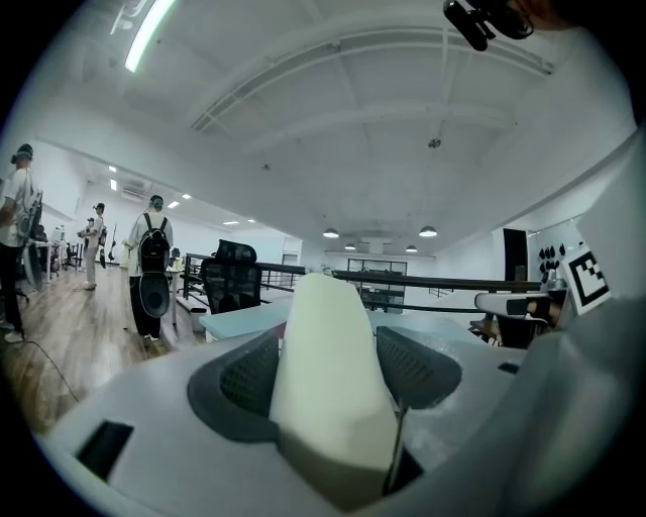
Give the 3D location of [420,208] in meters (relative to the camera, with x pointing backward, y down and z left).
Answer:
(-4.213, -1.471, -2.979)

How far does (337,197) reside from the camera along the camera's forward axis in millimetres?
4486

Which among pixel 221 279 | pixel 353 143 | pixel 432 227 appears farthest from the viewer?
pixel 432 227

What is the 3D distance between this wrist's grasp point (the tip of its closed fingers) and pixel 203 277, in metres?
0.994

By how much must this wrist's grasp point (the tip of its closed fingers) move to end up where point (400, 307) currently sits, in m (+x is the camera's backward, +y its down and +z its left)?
(-0.945, 0.344, -0.560)

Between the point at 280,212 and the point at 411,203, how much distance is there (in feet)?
12.867

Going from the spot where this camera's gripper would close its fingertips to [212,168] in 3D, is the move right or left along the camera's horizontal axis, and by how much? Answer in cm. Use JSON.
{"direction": "left", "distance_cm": 225.8}

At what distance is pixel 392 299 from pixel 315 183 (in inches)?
235.12

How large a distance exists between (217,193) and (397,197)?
452.6 cm

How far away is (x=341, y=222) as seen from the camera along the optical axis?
19.905 ft

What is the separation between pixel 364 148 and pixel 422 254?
5.624 meters

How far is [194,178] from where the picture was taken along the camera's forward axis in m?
2.142

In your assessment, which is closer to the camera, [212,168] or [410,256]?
[212,168]

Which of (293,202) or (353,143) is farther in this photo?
(293,202)

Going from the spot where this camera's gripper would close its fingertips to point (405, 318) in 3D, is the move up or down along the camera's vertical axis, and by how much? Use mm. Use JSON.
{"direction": "down", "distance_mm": 343}

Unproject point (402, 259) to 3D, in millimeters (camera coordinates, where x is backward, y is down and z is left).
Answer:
(-6671, 175, -3594)

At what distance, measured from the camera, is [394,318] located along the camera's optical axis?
842 millimetres

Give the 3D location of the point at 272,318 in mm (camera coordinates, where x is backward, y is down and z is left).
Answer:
(-695, 313, 264)

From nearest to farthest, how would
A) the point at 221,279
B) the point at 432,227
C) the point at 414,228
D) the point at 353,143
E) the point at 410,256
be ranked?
the point at 221,279 < the point at 353,143 < the point at 432,227 < the point at 414,228 < the point at 410,256

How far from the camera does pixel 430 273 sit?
19.597 ft

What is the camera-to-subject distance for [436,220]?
175.35 inches

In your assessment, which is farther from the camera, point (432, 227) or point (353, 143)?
point (432, 227)

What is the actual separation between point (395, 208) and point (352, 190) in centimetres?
159.2

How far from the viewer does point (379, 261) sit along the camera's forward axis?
699.6 cm

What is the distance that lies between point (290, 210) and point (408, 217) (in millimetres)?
4009

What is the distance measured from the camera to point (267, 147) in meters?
2.736

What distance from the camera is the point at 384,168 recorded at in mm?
3089
